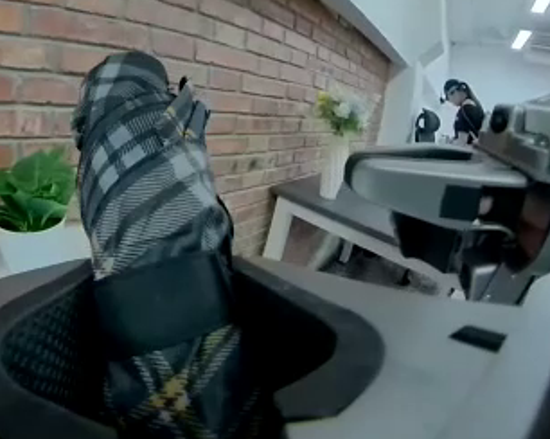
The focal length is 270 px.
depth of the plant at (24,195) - 0.257m
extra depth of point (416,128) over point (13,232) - 1.807m
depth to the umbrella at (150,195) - 0.095m
